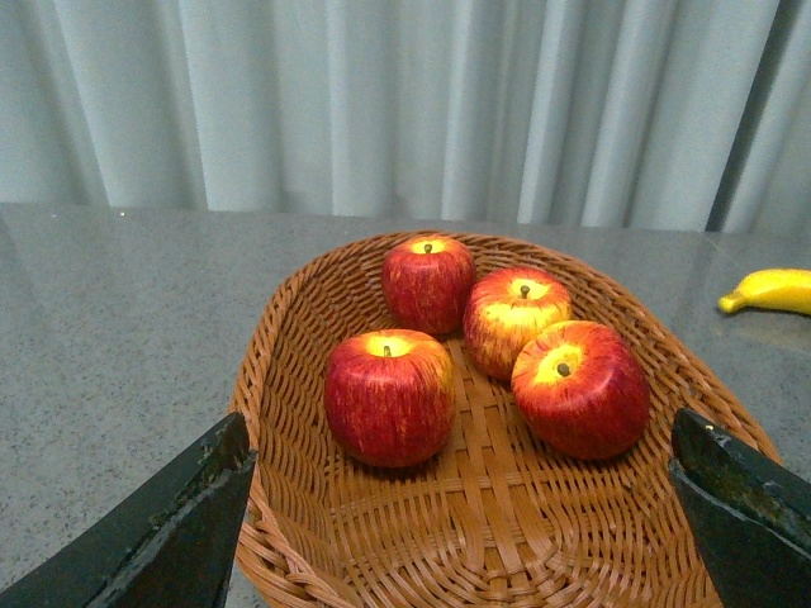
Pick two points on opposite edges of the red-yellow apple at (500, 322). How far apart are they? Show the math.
True size ~ 7.4 cm
Edges: (470, 355), (548, 273)
Apparent size = sqrt((548 - 470)**2 + (355 - 273)**2) = 113 px
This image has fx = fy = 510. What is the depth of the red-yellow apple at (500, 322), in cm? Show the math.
Depth = focal length * true size / apparent size = 510 * 7.4 / 113 = 33.4 cm
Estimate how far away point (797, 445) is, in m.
0.310
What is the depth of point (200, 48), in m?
0.561
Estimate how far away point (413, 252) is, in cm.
35.7
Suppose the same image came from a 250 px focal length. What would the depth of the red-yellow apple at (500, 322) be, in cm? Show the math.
Depth = focal length * true size / apparent size = 250 * 7.4 / 113 = 16.4 cm
